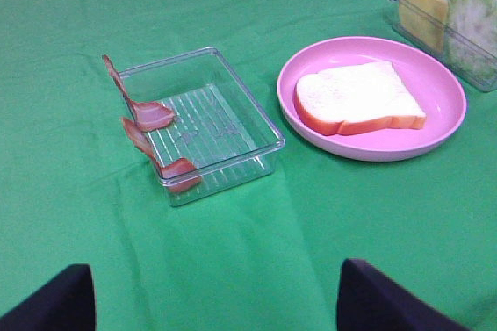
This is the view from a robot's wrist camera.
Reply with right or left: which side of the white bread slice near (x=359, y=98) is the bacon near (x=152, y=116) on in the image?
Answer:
left
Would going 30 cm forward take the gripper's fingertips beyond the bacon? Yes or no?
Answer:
no
